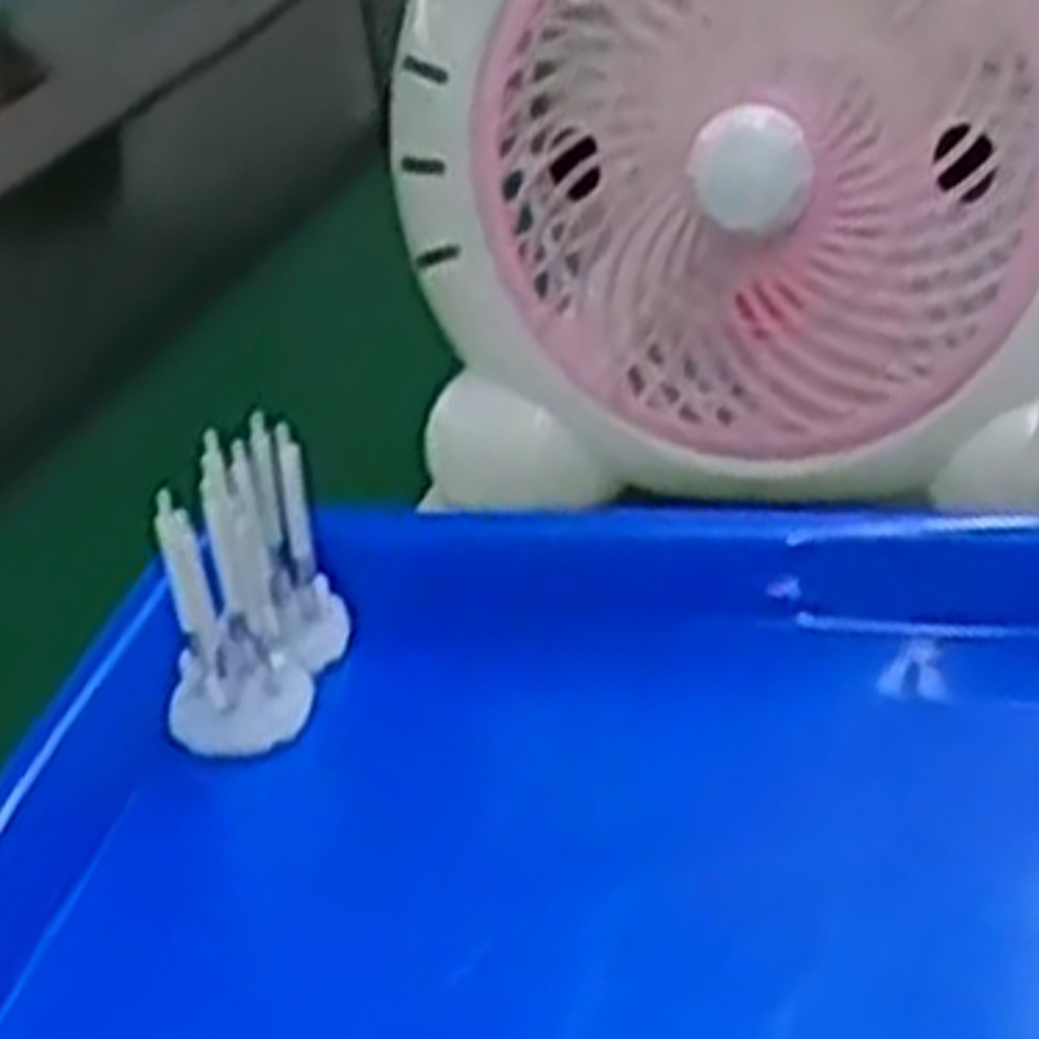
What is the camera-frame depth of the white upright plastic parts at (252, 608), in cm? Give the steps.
Opposite edges: (248, 421), (272, 751)
Real size across the view ~ 8.5 cm
Size in the image = sqrt((272 - 248)**2 + (751 - 421)**2) = 331 px
Focal length ~ 2120 px
Distance = focal length * real size / size in the image = 2120 * 8.5 / 331 = 54.4 cm
